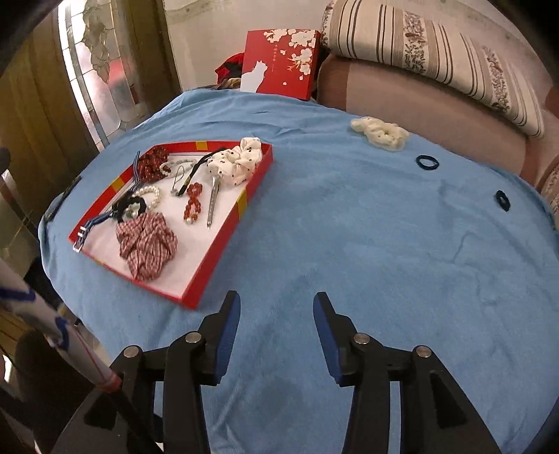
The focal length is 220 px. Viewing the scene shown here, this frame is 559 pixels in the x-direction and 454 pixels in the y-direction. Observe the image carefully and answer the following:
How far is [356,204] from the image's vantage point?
0.884ft

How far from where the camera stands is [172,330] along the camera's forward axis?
176mm

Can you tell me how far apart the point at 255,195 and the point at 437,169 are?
0.359 meters

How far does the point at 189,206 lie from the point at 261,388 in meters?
0.226

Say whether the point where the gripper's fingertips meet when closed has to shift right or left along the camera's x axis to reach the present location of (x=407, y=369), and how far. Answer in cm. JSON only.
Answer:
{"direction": "right", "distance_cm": 4.9}

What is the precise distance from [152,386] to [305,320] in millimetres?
144

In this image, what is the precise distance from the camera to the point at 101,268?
0.222 metres

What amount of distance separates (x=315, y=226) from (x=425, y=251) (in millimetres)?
144

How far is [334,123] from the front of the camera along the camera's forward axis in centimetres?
43.5

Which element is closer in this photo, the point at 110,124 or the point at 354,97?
the point at 354,97

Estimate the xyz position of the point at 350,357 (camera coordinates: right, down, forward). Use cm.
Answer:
(2.7, 4.3, 6.8)

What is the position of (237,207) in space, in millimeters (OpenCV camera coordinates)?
(-44, -38, 242)

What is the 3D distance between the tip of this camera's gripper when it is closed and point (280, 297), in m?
0.069

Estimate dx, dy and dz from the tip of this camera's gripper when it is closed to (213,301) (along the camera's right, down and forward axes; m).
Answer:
(-0.061, 0.022, 0.066)

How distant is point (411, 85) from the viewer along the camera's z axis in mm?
379

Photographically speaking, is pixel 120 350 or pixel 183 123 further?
pixel 183 123

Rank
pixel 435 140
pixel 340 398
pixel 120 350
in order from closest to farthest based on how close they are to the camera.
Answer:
1. pixel 340 398
2. pixel 120 350
3. pixel 435 140

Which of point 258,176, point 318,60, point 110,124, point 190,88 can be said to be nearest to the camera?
point 258,176

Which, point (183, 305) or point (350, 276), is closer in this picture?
point (183, 305)

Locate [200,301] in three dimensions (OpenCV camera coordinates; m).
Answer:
(-0.074, 0.059, 0.195)

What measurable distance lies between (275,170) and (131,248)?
0.756ft

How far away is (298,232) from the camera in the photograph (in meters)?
0.245

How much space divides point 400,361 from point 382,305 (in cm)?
13.3

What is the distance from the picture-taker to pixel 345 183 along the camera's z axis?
294 millimetres

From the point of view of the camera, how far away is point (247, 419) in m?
0.129

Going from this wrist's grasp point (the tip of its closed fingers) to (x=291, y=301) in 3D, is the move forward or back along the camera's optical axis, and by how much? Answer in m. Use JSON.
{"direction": "forward", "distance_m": 0.064}

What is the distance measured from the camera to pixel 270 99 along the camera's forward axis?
0.525 metres
